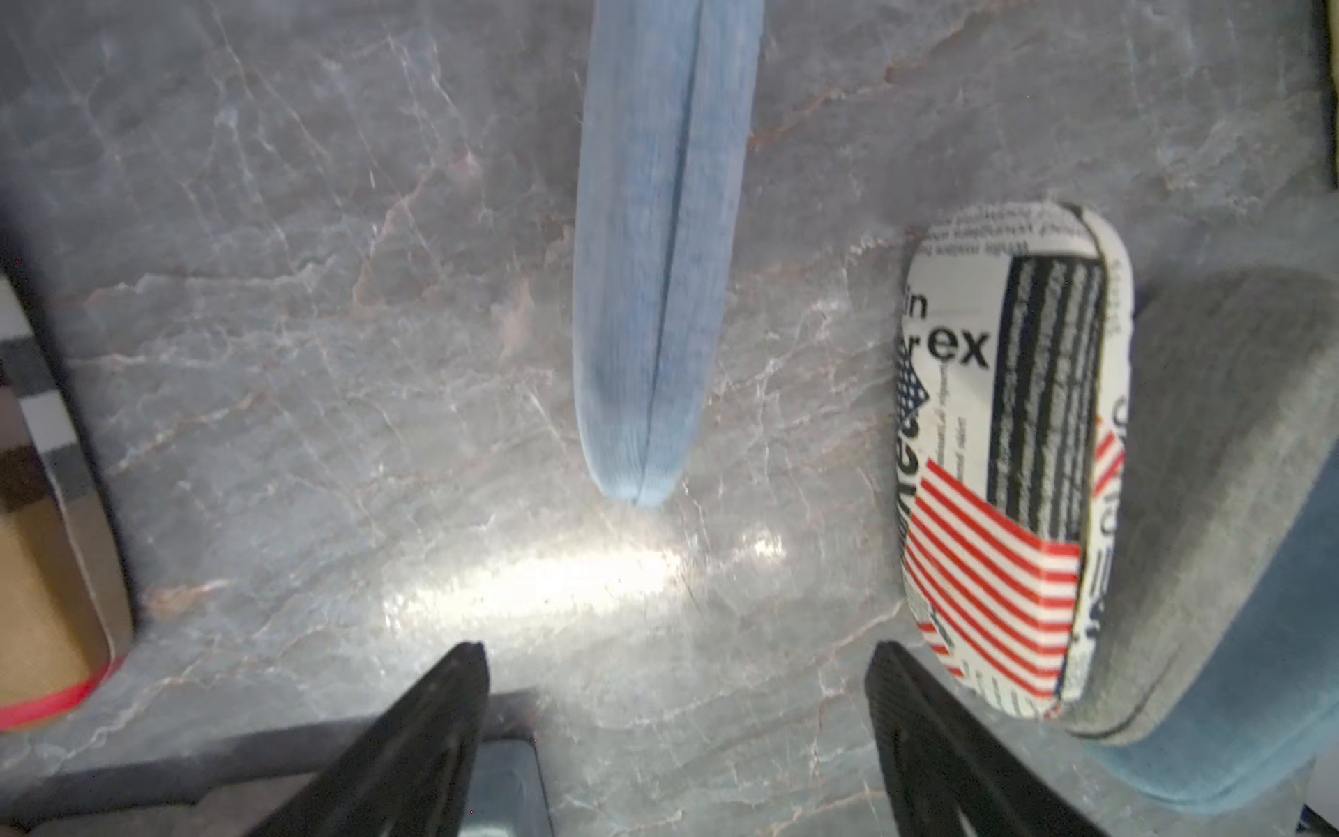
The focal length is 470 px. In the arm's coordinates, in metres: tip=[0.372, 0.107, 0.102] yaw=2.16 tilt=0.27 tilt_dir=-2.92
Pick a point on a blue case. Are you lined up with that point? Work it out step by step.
Blue case: at (663, 253)
Where the gripper would land: (650, 494)
Gap right in the image ≈ 0.000 m
Gap up in the image ≈ 0.079 m
Image right, in the arm's axes = (cos(yaw), sin(yaw)) = (cos(2.16), sin(2.16)) = (-0.556, 0.831)
Image up, in the arm's axes = (-sin(yaw), cos(yaw)) = (-0.831, -0.556)
Move = gap right · image right + gap up · image up = 0.000 · (-0.556, 0.831) + 0.079 · (-0.831, -0.556) = (-0.066, -0.044) m
New position = tip + move = (0.372, 0.107) + (-0.066, -0.044) = (0.306, 0.063) m
Length of the move = √((-0.066)² + (-0.044)²) = 0.079 m
Lined up (within 0.02 m)? 0.079 ≥ 0.02, so no
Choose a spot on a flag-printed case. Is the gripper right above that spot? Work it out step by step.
Flag-printed case: at (1015, 448)
Where the gripper would land: (650, 494)
Gap right in the image ≈ 0.104 m
Gap up in the image ≈ 0.031 m
Image right, in the arm's axes = (cos(yaw), sin(yaw)) = (cos(2.16), sin(2.16)) = (-0.556, 0.831)
Image up, in the arm's axes = (-sin(yaw), cos(yaw)) = (-0.831, -0.556)
Move = gap right · image right + gap up · image up = 0.104 · (-0.556, 0.831) + 0.031 · (-0.831, -0.556) = (-0.084, 0.069) m
New position = tip + move = (0.372, 0.107) + (-0.084, 0.069) = (0.288, 0.176) m
Length of the move = √((-0.084)² + 0.069²) = 0.109 m
Lined up (within 0.02 m)? 0.109 ≥ 0.02, so no
